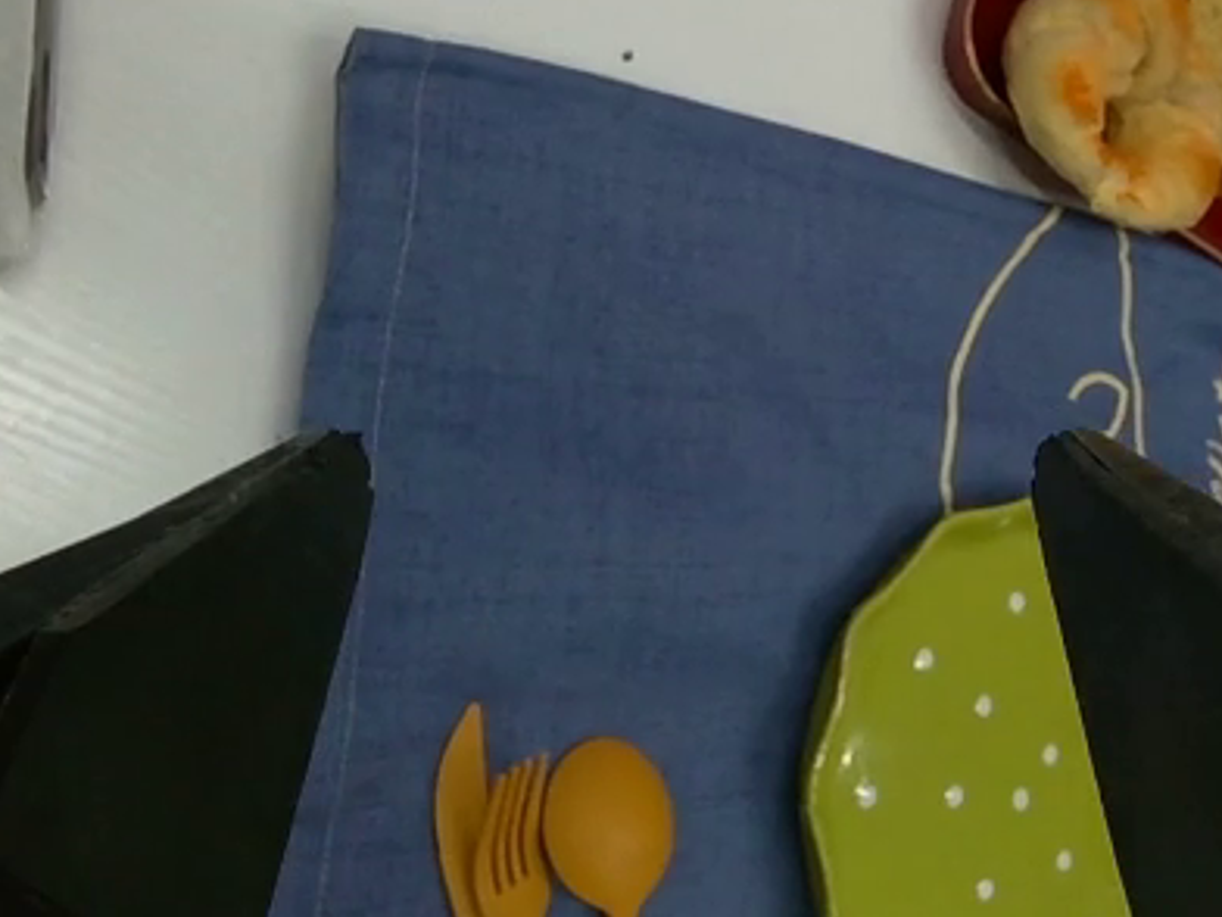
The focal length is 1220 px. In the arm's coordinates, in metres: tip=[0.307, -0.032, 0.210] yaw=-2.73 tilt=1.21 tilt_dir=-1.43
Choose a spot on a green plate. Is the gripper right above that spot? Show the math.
Green plate: pixel (971, 896)
Going straight down, the gripper lands at: (290, 539)
Error right in the image ~ 0.228 m
Error up in the image ~ -0.113 m
Image right, in the arm's axes = (cos(yaw), sin(yaw)) = (cos(-2.73), sin(-2.73)) = (-0.916, -0.400)
Image up, in the arm's axes = (-sin(yaw), cos(yaw)) = (0.400, -0.916)
Move = error right * image right + error up * image up = 0.228 * (-0.916, -0.400) + (-0.113) * (0.400, -0.916) = (-0.254, 0.012) m
Goal = tip + move = (0.307, -0.032) + (-0.254, 0.012) = (0.053, -0.020) m
Length of the move = sqrt((-0.254)**2 + 0.012**2) = 0.254 m
Lined up (within 0.02 m)? 0.254 >= 0.02, so no
